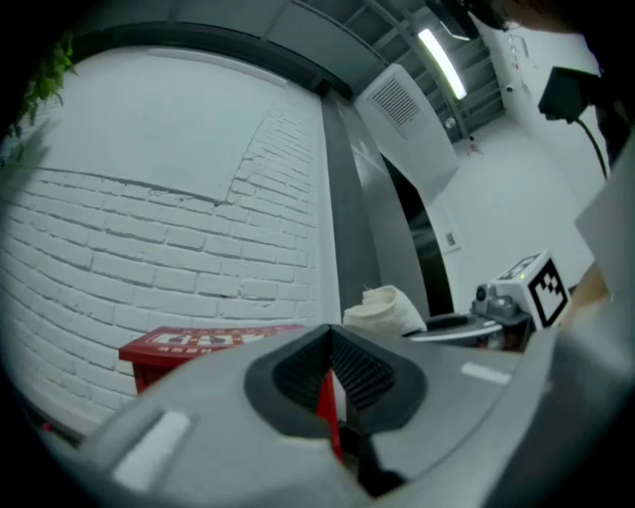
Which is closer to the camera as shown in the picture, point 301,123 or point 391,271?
point 391,271

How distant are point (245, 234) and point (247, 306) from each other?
23.3 cm

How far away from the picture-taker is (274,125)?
73.7 centimetres

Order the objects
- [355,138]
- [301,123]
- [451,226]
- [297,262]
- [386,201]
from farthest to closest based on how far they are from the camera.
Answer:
[451,226] → [301,123] → [355,138] → [386,201] → [297,262]

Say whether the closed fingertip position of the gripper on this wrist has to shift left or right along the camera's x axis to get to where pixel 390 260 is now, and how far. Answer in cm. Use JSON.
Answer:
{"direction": "right", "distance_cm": 23.1}

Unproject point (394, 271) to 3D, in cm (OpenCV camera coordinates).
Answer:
(25.1, 7.0, 49.6)

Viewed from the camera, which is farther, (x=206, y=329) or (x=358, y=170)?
(x=358, y=170)

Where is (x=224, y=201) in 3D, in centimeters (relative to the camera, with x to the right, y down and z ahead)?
(-34.6, -17.5, 45.4)

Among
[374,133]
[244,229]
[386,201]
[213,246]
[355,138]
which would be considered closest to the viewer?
[213,246]

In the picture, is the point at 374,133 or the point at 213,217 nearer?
the point at 213,217

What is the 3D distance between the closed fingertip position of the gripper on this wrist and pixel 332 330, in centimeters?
0.9

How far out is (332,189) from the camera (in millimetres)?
741

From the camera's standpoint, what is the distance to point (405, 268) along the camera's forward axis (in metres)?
0.565

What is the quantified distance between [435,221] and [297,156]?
111.95 inches

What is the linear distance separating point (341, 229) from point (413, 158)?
254.9 cm

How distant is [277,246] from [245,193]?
24.0 centimetres

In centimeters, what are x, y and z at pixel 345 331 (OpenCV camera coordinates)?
(1.6, 5.7, 9.7)

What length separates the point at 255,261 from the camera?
0.463 metres

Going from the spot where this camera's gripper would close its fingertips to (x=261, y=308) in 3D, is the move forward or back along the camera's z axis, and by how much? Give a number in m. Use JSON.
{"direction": "forward", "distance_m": 0.316}

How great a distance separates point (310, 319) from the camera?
0.506 meters

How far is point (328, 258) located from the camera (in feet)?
2.029

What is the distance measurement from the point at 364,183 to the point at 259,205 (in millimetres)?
443

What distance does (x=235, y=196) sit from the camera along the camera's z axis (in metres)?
0.483

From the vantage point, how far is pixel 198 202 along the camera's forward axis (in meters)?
0.397

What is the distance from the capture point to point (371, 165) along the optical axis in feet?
2.474

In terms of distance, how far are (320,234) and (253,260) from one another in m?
0.313

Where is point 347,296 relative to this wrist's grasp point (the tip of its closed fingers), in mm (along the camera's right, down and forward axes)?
(81, 110, 419)
